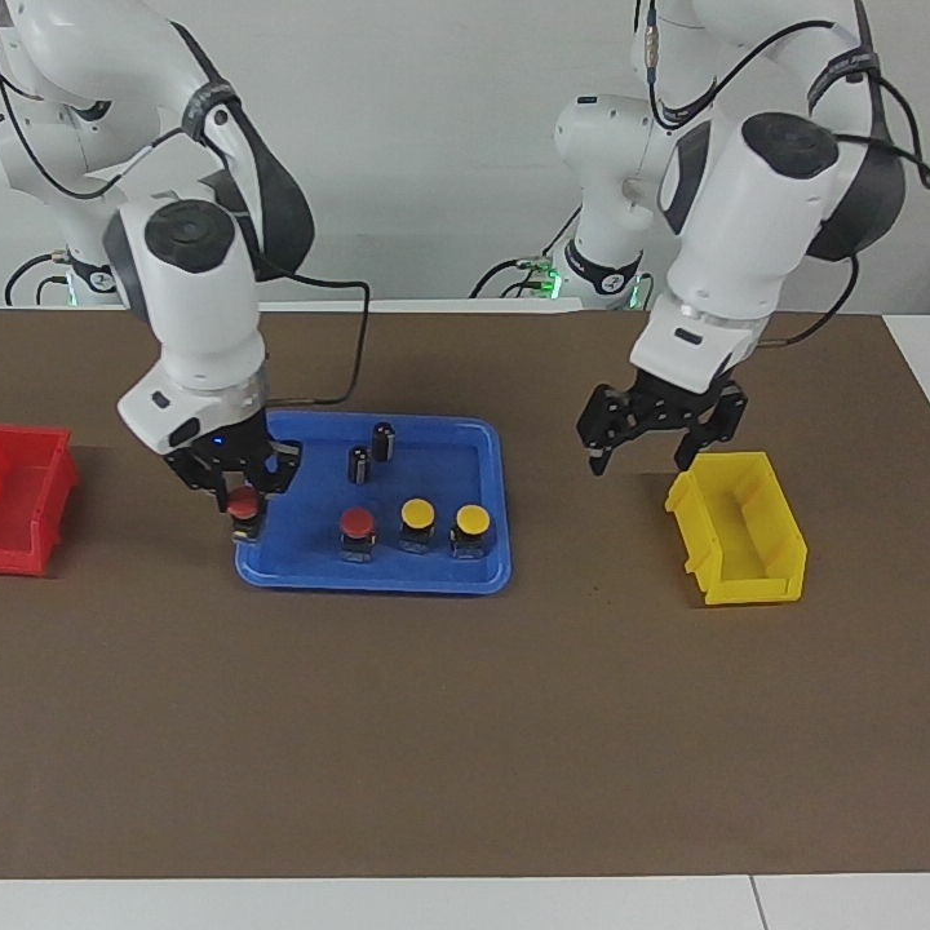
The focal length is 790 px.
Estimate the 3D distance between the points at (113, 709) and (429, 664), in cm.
35.8
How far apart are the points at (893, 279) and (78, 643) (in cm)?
217.4
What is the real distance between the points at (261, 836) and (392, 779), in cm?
14.6
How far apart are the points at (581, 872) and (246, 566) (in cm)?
48.5
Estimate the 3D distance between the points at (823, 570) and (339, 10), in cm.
125.3
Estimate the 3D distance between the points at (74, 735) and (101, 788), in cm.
6.7
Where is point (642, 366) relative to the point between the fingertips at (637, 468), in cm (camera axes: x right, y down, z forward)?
-5.6, -8.3, -16.8
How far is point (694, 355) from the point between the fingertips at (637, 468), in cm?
20.6
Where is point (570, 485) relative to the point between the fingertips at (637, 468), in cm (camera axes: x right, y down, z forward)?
0.3, 2.4, 26.0
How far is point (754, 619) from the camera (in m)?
0.949
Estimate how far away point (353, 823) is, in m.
0.814
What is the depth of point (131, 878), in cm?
77.8
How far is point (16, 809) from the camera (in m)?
0.815
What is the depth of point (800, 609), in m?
0.958
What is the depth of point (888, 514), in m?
1.046
